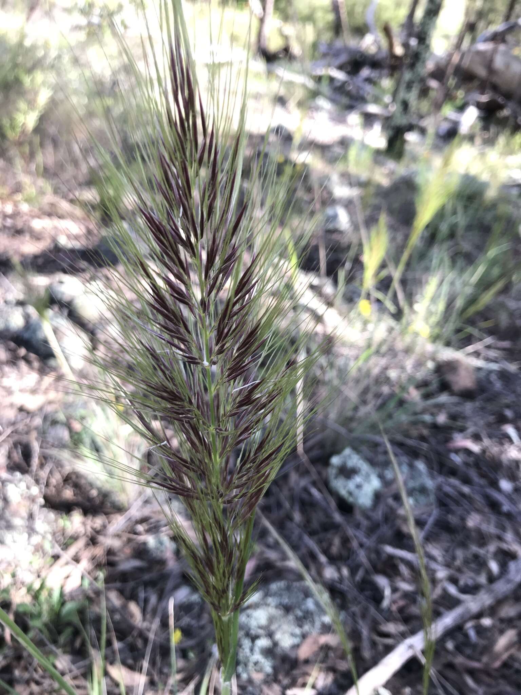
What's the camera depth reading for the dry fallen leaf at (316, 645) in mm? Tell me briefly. I'd estimate 836 millimeters.
